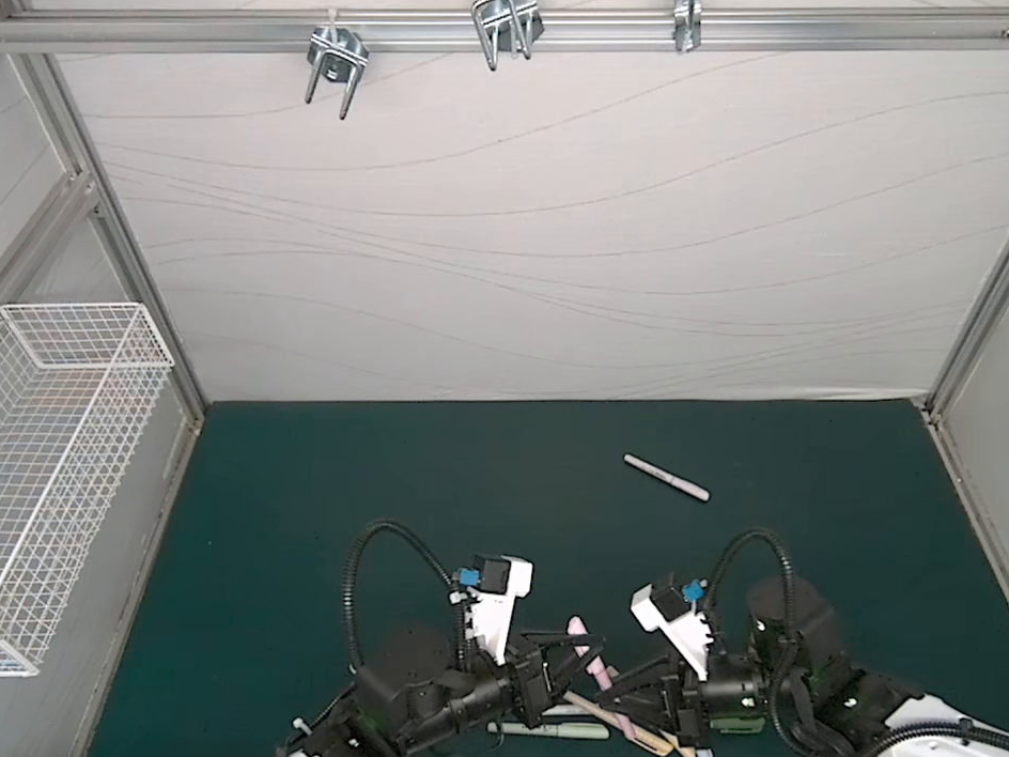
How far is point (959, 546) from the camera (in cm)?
109.8
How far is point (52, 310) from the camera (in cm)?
77.4
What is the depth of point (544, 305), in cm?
114.1
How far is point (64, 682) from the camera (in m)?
0.925
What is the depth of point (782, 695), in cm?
65.2
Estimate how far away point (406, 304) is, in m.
1.127
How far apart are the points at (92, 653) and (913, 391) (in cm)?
125.7
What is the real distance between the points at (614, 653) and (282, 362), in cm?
74.5
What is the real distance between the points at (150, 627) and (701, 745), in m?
0.728
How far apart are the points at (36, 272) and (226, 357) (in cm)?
37.5
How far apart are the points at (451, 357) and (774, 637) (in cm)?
71.3
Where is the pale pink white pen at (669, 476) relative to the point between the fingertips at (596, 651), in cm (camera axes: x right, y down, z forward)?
13.6, -16.6, 40.8
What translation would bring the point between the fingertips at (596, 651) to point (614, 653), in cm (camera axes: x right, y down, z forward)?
1.6, 0.1, -0.6
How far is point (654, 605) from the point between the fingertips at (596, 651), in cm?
8.3
